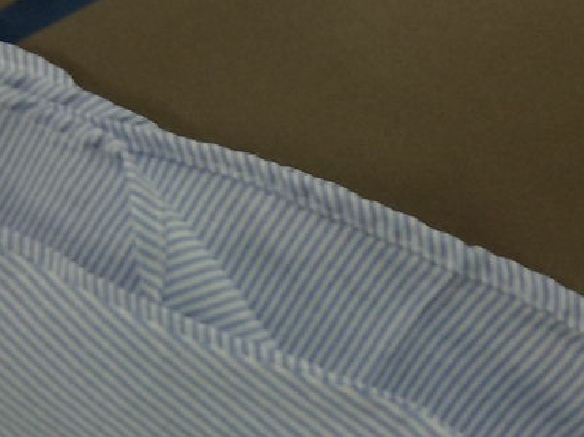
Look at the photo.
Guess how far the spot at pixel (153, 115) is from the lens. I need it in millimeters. 165 mm
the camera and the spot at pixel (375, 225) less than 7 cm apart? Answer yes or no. no
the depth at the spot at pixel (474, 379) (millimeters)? 157 mm
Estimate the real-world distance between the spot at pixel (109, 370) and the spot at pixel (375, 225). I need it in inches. 2.9 in
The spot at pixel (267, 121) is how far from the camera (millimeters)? 162 mm
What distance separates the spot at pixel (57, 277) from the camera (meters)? 0.158 m
